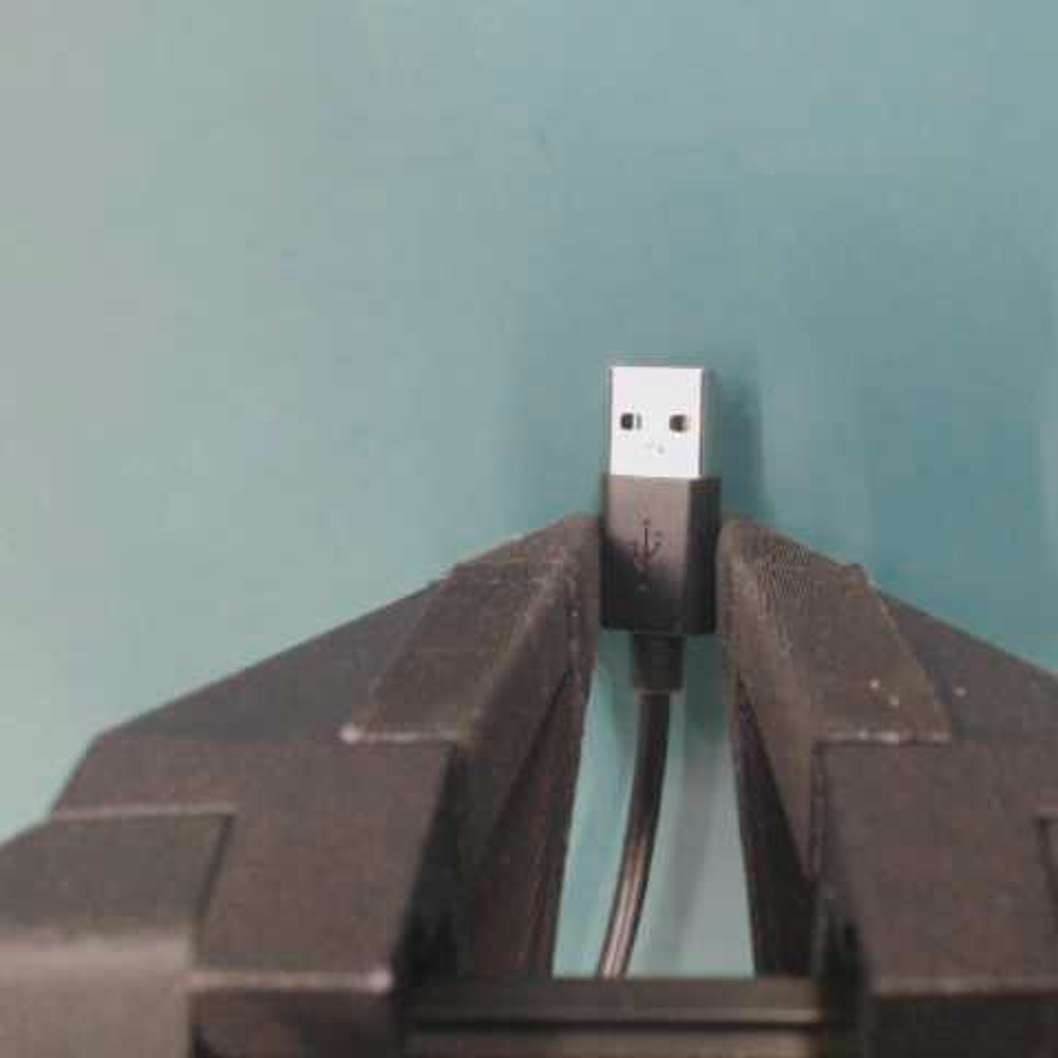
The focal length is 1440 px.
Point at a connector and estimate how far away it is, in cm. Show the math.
Pixel: (657, 489)
Edges: (661, 367), (661, 635)
Size in pixels = 635 - 367 = 268 px
Actual size ≈ 3.0 cm
Distance = focal length × actual size / size in pixels = 1440 × 3.0 / 268 = 16.1 cm
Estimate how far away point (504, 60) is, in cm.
15.5
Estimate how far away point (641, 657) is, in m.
0.165
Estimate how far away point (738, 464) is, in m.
0.163
